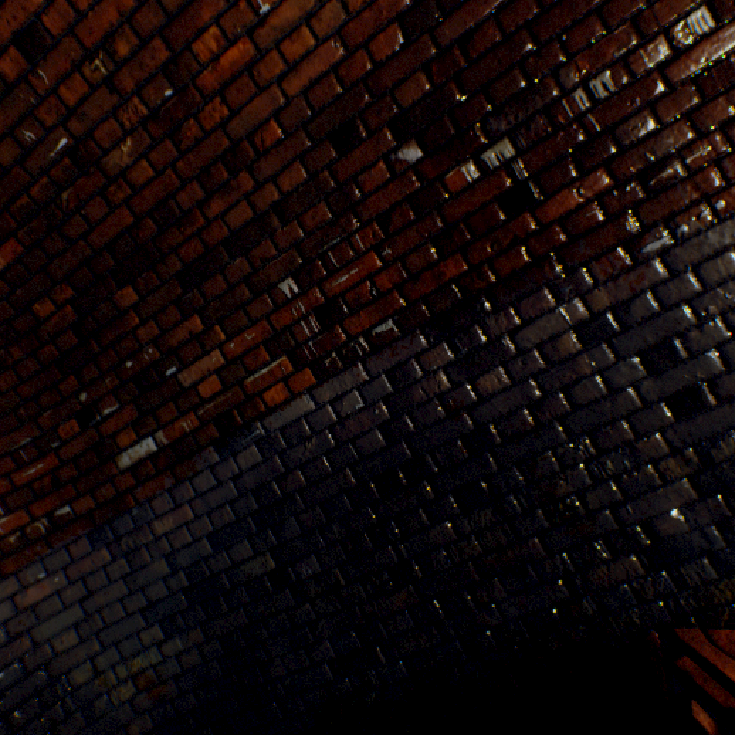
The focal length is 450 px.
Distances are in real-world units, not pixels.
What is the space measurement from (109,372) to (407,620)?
178cm

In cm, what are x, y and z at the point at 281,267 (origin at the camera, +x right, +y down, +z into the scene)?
(-37, -43, 190)

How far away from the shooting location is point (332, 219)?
1825 mm

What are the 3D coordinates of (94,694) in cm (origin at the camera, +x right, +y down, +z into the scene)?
(-138, 164, 226)

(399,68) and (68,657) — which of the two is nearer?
(399,68)

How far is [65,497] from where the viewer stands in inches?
89.7

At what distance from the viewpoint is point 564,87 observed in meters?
1.61

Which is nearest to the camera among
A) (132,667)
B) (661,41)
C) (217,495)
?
(661,41)

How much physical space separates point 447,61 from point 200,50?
3.05 feet

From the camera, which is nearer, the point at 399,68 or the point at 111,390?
the point at 399,68

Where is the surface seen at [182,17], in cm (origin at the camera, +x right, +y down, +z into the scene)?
(-69, -129, 159)

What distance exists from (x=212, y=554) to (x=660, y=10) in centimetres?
277

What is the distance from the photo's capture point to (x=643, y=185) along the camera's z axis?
63.8 inches

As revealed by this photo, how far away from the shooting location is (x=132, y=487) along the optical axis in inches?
87.6

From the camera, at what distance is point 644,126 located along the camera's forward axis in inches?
62.7

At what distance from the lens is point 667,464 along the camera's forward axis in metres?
1.72

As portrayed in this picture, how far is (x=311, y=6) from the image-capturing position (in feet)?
5.22

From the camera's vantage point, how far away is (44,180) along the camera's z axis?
1.84 m

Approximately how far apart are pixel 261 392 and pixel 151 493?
2.66 feet

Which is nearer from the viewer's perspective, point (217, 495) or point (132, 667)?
point (217, 495)

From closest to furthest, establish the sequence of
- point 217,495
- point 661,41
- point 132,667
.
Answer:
point 661,41, point 217,495, point 132,667

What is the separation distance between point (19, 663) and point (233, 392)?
171 cm

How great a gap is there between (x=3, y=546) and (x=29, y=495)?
26 cm
